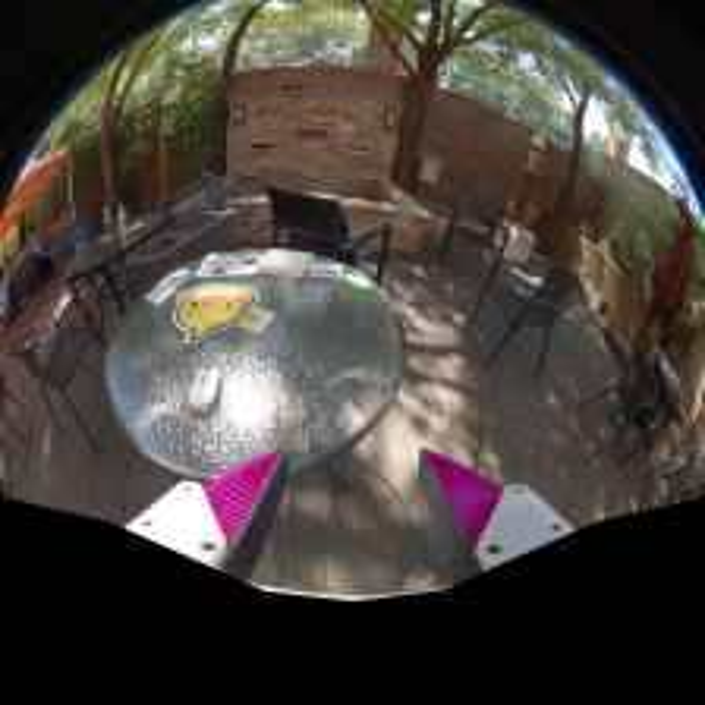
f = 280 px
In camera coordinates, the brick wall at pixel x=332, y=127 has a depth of 3.0 m.
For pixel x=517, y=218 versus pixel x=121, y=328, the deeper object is pixel x=517, y=218.
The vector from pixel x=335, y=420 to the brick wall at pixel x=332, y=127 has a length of 4.3 m.
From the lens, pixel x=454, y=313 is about 2.1 m away.
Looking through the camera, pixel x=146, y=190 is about 2.8 m away.
